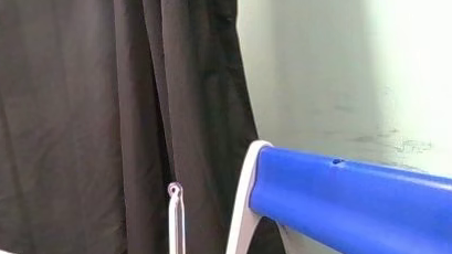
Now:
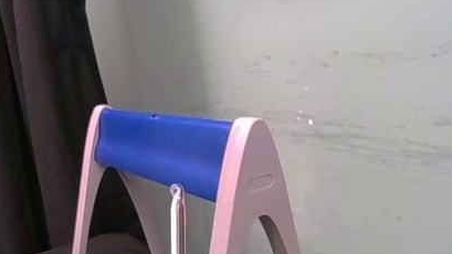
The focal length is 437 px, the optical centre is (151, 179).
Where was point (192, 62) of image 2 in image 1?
[362, 84]
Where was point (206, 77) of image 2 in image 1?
[380, 102]
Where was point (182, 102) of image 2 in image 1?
[346, 130]
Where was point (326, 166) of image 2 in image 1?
out of view
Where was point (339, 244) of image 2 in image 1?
out of view
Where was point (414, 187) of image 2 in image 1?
out of view
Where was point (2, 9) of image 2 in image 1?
[151, 34]
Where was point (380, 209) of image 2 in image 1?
out of view
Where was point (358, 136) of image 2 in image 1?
out of view
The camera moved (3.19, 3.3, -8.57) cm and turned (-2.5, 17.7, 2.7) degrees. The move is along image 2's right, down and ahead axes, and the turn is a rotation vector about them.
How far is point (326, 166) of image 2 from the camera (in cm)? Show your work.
Match in image 1: out of view, so can't triangulate
Depth ≈ 74.3 cm
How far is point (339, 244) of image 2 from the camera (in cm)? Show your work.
Match in image 1: out of view, so can't triangulate
Depth ≈ 75.6 cm
